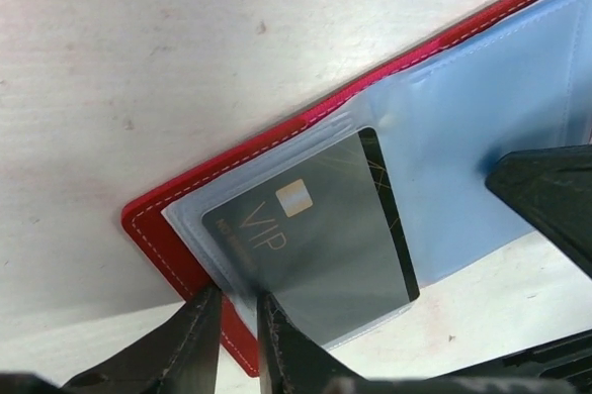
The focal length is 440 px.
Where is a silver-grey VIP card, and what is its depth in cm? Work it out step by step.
Pixel: (306, 232)
Edges: (253, 287), (395, 211)
Apparent size = √((395 − 253)² + (287 − 211)²) = 161 px
True size ≈ 5.6 cm
Depth = focal length × true size / apparent size = 440 × 5.6 / 161 = 15.3 cm
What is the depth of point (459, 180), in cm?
15.4
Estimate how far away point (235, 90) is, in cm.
11.2
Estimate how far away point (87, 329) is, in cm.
14.7
